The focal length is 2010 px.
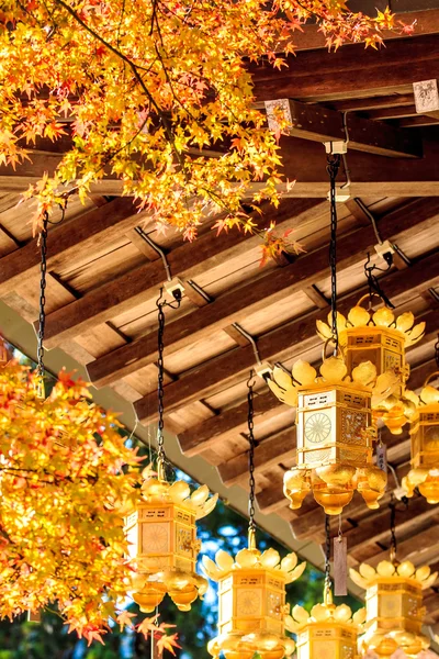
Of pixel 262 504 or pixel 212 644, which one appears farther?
pixel 262 504

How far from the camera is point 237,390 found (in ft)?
34.8

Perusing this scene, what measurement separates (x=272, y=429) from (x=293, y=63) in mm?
4799

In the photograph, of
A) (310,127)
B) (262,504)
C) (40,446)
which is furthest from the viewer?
(262,504)

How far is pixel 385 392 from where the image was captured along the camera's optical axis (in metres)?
7.45

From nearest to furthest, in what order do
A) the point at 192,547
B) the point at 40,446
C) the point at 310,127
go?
the point at 40,446
the point at 310,127
the point at 192,547

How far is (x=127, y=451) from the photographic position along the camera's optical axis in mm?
4762

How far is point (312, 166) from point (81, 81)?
2103 mm

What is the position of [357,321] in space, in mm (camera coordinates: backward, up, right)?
(-7742, 32, 531)

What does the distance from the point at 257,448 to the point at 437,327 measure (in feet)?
6.01

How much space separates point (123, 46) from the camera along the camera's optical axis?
212 inches

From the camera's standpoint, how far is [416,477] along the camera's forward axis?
8357mm

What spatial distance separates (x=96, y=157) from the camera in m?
5.60

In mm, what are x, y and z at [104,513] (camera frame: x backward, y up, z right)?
(-4564, -418, -261)

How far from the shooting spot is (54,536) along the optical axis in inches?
180

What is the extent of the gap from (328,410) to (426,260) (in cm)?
248

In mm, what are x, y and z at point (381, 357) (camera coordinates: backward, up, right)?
(-7662, -107, 618)

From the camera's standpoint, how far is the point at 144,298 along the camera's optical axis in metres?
9.20

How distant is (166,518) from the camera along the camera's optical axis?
814 cm

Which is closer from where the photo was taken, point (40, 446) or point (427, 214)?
point (40, 446)

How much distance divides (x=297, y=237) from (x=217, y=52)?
3654 mm

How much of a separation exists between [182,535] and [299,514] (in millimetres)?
4326
